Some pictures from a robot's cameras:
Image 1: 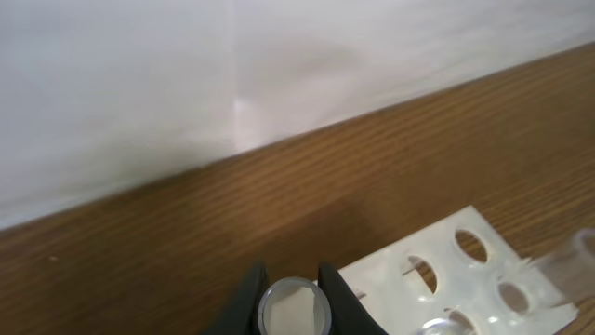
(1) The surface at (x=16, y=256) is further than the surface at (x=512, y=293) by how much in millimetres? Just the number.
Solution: 83
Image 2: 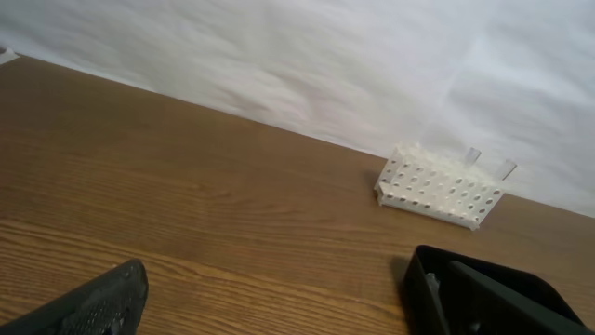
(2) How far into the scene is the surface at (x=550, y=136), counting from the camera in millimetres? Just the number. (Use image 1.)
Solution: 316
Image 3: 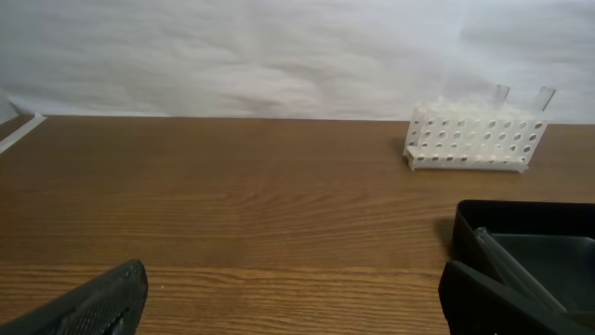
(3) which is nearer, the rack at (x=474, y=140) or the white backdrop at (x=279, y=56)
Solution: rack
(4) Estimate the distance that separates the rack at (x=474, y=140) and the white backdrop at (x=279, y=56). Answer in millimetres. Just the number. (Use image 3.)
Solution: 361
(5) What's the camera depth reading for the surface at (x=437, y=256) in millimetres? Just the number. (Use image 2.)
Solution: 353
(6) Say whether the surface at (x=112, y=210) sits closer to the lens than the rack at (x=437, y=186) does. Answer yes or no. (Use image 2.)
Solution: Yes.
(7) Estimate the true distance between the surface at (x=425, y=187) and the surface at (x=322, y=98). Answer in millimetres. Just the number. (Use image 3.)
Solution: 277
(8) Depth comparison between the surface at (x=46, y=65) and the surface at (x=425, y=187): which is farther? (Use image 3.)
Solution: surface at (x=46, y=65)
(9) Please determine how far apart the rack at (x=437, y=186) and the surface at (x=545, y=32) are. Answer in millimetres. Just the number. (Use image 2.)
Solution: 355
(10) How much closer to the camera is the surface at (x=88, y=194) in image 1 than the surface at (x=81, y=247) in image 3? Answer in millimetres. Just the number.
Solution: 100
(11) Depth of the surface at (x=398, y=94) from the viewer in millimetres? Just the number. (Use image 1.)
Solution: 323
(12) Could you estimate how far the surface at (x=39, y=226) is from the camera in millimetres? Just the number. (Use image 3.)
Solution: 355
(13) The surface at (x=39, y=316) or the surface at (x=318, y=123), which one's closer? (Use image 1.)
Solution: surface at (x=39, y=316)
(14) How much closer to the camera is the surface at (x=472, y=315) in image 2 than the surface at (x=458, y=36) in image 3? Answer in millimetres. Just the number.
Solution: 466
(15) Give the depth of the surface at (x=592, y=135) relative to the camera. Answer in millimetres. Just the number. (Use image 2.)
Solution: 616
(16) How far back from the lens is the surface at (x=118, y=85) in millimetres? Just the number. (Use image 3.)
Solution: 606
